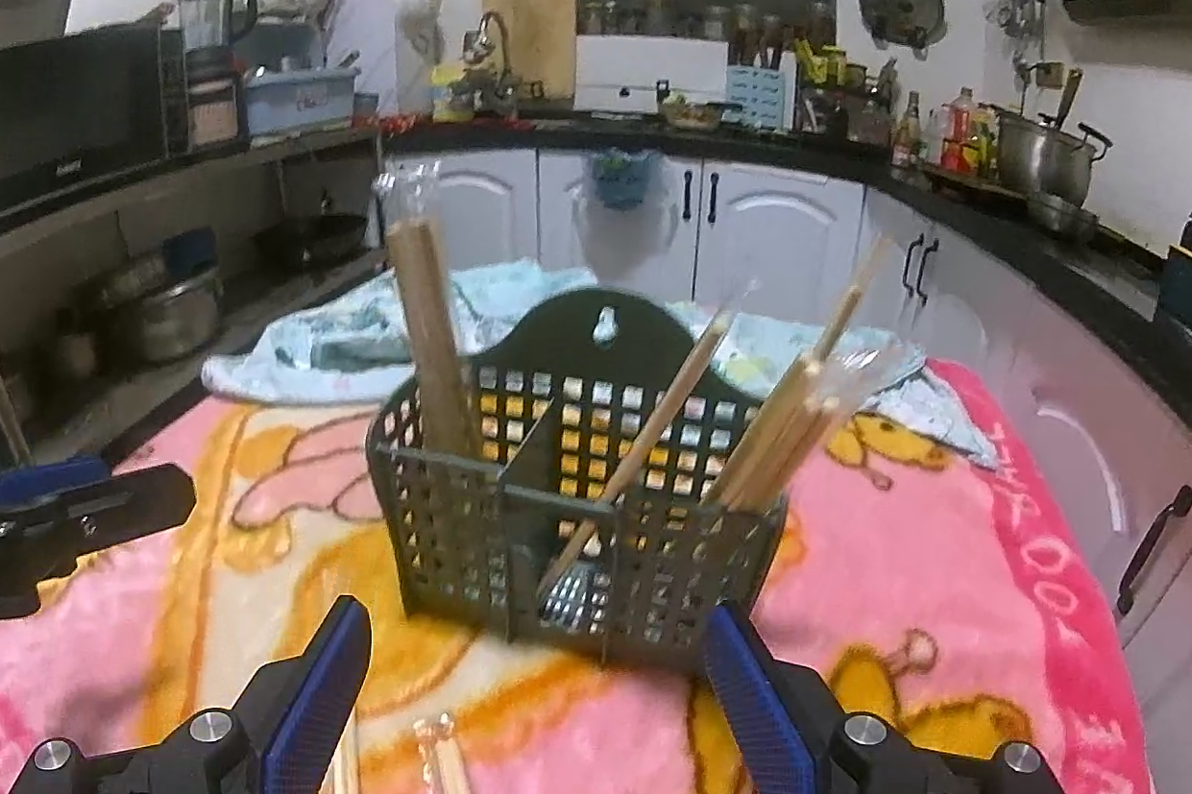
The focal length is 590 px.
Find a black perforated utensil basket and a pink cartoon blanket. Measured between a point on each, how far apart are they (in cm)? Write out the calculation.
Black perforated utensil basket: pixel (567, 392), depth ≈ 29.1 cm
Pink cartoon blanket: pixel (935, 587), depth ≈ 30.3 cm
Difference across the image ≈ 26.0 cm
Depth difference = 30.3 − 29.1 = 1.2 cm
Straight-line distance = √(difference across the image² + depth difference²) = √(26.0² + 1.2²) = 26.0 cm
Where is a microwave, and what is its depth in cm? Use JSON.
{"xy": [112, 128], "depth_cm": 63.2}
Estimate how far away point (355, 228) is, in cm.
142.1
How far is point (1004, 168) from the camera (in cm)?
77.4
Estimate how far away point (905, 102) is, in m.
1.323
